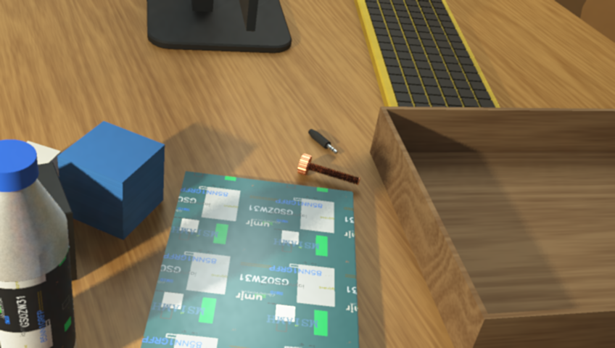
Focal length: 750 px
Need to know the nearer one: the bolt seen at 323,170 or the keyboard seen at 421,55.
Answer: The bolt
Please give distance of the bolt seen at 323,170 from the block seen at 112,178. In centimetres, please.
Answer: Approx. 20.6 centimeters
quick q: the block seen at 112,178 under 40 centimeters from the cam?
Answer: No
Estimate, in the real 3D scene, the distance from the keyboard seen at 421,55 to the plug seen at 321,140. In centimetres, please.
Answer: Approx. 22.4 centimeters
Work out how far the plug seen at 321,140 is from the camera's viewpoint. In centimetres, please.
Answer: Approx. 73.7 centimeters
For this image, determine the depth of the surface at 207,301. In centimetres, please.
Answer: Approx. 54.0 centimeters
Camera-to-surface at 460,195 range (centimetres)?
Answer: Approx. 70.4 centimeters
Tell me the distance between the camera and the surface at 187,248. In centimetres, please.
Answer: Approx. 58.0 centimeters
